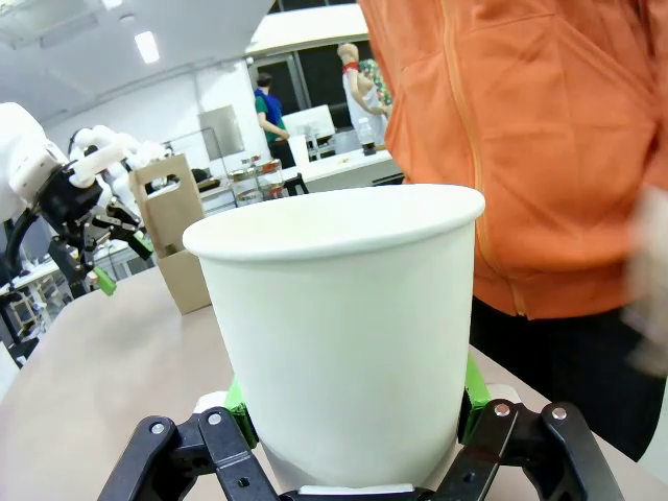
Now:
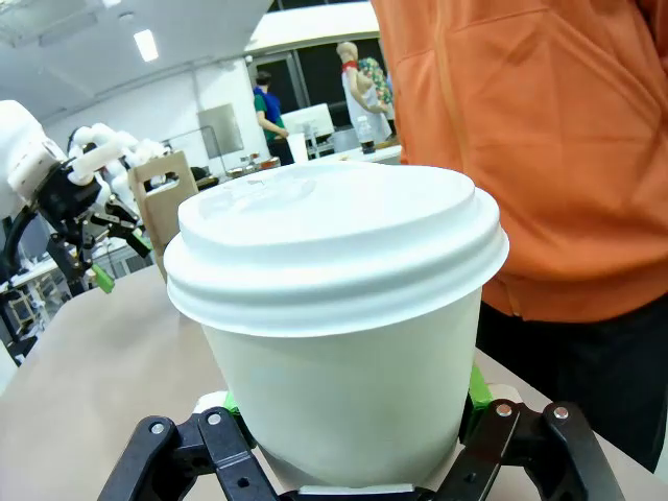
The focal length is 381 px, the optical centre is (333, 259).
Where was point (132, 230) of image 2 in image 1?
[133, 232]
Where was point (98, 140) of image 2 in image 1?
[99, 142]
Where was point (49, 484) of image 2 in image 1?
[51, 486]
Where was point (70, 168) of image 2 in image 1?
[71, 171]
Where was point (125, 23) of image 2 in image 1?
[126, 25]
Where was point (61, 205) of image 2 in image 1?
[62, 207]
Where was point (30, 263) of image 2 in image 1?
[31, 265]
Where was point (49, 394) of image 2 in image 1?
[51, 395]
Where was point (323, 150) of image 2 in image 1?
[323, 152]
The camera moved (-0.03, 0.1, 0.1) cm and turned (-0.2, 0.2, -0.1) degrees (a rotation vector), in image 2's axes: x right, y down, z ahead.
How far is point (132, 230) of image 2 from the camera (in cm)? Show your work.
Same point in image 1: (133, 232)
Lens distortion: too large to triangulate
Depth by eye ≈ 49.7 cm
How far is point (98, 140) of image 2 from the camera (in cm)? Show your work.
Same point in image 1: (99, 142)
Lens distortion: too large to triangulate
Depth by eye ≈ 177.3 cm
